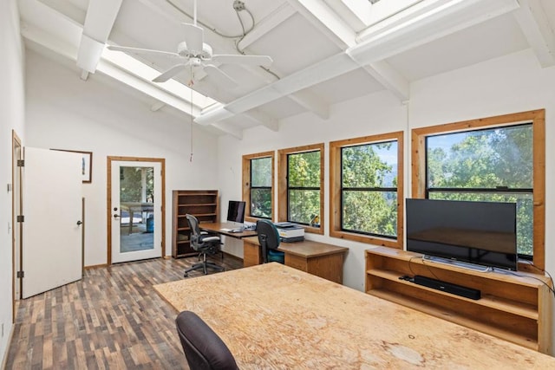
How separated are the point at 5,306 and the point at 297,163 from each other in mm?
3869

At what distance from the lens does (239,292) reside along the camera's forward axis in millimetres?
1965

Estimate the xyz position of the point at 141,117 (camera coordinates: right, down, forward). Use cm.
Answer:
(-266, -132, 597)

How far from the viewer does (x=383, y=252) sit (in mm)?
3205

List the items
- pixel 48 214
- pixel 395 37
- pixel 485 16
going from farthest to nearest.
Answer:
pixel 48 214
pixel 395 37
pixel 485 16

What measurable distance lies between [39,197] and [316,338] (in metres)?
4.55

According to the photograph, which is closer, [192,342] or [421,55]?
[192,342]

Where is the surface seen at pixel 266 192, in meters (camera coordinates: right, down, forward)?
(-0.20, 0.15, 5.71)

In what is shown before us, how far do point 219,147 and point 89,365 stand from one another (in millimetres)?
4965

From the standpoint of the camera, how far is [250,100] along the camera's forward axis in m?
4.20

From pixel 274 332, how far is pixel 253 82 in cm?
333

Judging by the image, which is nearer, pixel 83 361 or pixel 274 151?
pixel 83 361

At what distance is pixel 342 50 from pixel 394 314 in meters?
2.35

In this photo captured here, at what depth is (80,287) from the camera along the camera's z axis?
444 centimetres

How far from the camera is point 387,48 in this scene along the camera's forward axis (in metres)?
2.52

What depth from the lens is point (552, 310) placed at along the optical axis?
2.32m

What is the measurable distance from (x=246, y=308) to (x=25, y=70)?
5.50m

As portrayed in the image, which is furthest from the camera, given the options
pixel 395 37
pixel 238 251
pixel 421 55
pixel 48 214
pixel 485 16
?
pixel 238 251

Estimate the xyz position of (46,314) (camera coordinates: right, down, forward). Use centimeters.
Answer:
(-264, 148, 348)

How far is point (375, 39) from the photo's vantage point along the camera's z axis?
101 inches

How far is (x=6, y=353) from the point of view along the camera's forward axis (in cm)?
262

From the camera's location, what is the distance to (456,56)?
110 inches

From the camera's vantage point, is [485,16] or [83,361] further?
[83,361]
